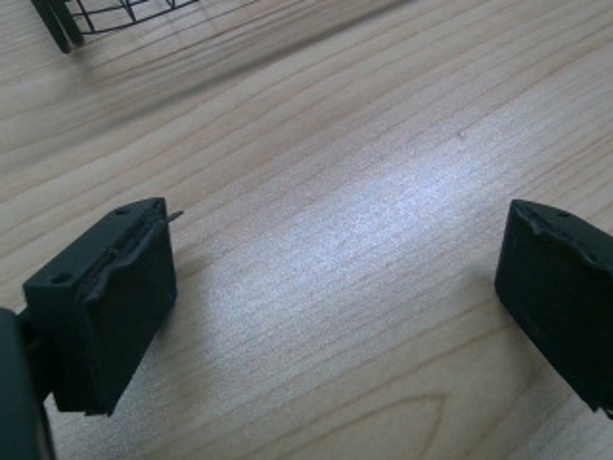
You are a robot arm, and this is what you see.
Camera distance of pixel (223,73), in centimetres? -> 13.1cm
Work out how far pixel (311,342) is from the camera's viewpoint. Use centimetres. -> 9.8cm
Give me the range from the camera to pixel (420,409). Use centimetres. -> 9.2cm
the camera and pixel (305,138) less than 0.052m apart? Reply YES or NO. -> NO
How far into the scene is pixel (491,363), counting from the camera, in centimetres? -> 9.6cm
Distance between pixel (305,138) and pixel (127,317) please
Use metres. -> 0.073m
